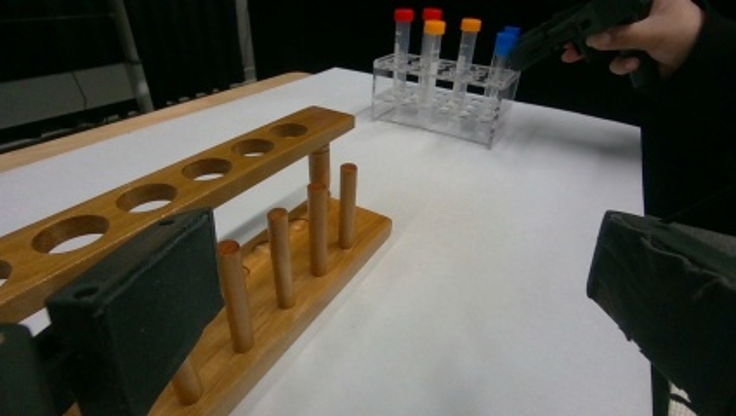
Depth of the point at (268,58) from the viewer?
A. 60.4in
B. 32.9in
A.
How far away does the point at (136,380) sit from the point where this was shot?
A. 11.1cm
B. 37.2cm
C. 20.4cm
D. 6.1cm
D.
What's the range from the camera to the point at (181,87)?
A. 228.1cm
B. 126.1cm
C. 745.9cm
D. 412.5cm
A.
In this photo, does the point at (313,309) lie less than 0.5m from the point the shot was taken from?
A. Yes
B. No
A.
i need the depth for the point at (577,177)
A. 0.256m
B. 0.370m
B.
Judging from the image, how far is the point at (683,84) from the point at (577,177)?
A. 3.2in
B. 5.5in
B.
